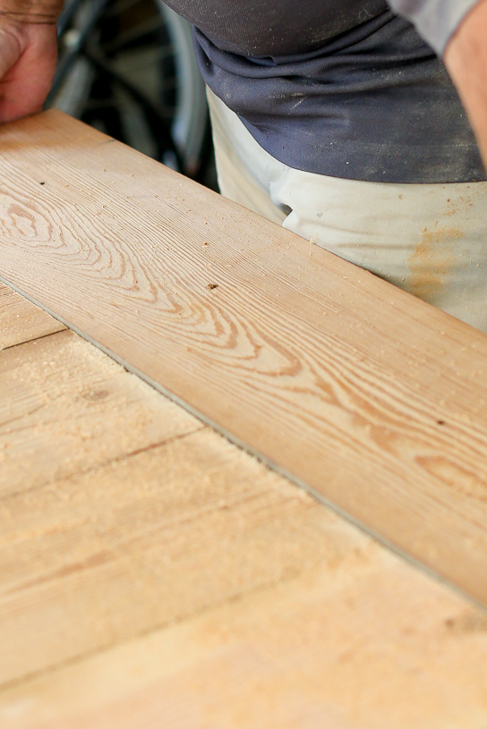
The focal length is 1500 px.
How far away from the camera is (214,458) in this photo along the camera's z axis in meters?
0.93

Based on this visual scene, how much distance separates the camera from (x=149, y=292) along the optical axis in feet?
3.71

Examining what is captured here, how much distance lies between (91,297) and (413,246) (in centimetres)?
30

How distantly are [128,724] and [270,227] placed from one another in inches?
22.3

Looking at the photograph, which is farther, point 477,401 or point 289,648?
point 477,401

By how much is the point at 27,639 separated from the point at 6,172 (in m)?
0.68

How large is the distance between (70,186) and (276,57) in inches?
8.6

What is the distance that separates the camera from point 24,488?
913 millimetres

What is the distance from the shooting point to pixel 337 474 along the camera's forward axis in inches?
35.1

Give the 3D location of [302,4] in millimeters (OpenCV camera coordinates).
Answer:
(47, -285, 1172)

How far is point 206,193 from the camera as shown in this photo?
1.29 meters

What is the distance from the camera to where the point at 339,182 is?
1.28 metres

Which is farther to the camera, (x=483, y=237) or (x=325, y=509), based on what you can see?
(x=483, y=237)

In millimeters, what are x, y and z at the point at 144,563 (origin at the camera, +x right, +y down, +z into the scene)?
(-55, 109, 835)

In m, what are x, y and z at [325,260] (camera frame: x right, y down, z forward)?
(0.06, -0.08, 1.15)

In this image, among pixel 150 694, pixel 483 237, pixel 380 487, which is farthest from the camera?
pixel 483 237

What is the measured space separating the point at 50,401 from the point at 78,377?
0.11 ft

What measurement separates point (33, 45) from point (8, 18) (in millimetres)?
36

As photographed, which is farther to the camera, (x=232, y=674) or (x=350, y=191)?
(x=350, y=191)

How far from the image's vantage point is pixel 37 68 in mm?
1481

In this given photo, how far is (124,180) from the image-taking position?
1334mm

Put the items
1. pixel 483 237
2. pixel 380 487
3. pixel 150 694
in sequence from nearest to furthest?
pixel 150 694 < pixel 380 487 < pixel 483 237

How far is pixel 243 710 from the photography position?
726mm
